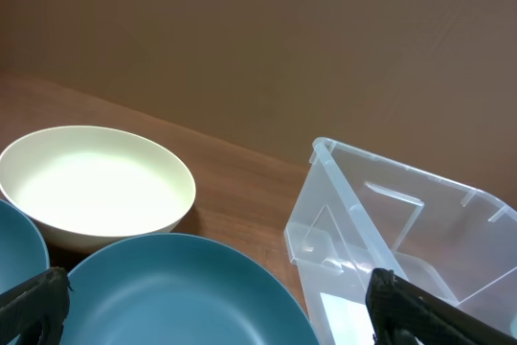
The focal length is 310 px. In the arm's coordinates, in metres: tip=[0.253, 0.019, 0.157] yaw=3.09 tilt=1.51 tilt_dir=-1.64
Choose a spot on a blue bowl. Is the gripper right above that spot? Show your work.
Blue bowl: pixel (181, 287)
Going straight down, the gripper lands: below the image
Error right in the image: about 0.017 m
Error up in the image: about 0.132 m
Image right, in the arm's axes = (cos(yaw), sin(yaw)) = (cos(3.09), sin(3.09)) = (-0.999, 0.052)
Image up, in the arm's axes = (-sin(yaw), cos(yaw)) = (-0.052, -0.999)
Move = error right * image right + error up * image up = 0.017 * (-0.999, 0.052) + 0.132 * (-0.052, -0.999) = (-0.024, -0.131) m
New position = tip + move = (0.253, 0.019) + (-0.024, -0.131) = (0.229, -0.112) m
Distance to move = sqrt((-0.024)^2 + (-0.131)^2) = 0.133 m
Lined up (within 0.02 m)? 0.133 >= 0.02, so no
